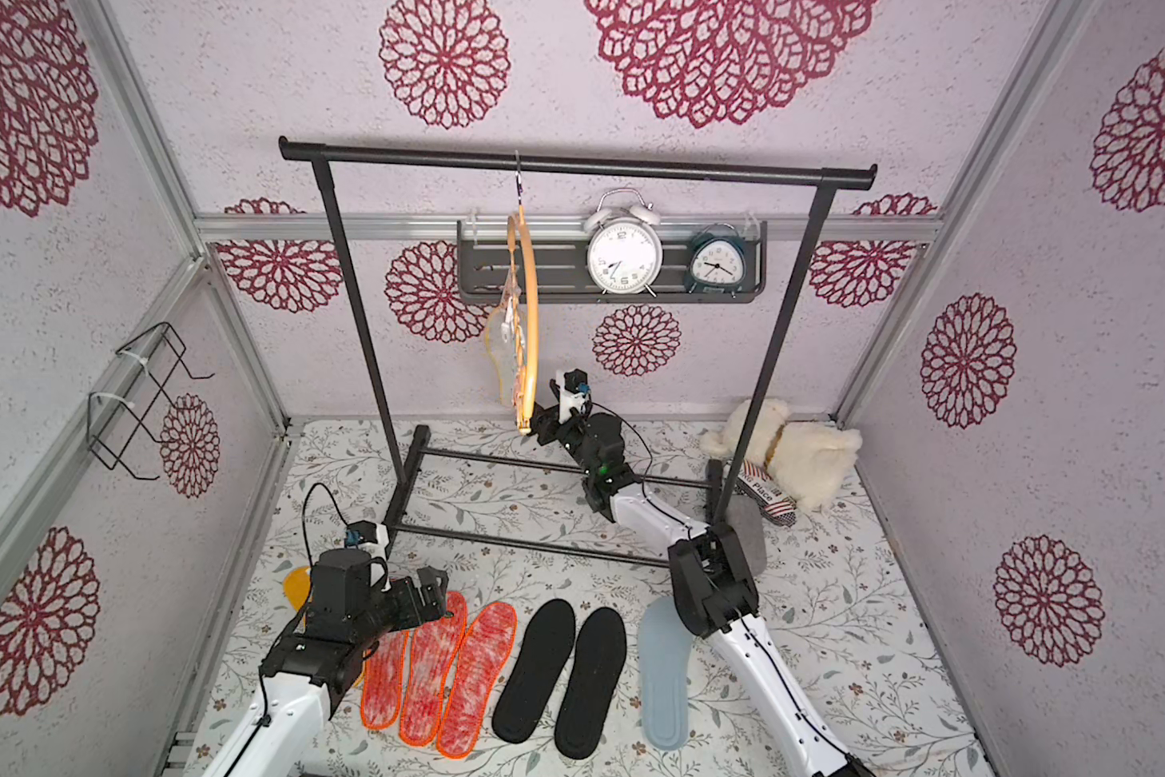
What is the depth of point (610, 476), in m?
0.984
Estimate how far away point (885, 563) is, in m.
1.026
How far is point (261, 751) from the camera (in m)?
0.495
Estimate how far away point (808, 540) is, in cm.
105.3
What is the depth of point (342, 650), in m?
0.604
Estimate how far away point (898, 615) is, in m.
0.962
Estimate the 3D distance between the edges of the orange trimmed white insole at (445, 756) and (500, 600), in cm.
24.0
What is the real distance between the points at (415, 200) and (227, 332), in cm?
42.8
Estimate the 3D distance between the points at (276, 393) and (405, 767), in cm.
78.3
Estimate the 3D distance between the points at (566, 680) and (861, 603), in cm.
50.4
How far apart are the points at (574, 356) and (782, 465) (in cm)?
44.2
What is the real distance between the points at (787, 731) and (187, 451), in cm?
96.6
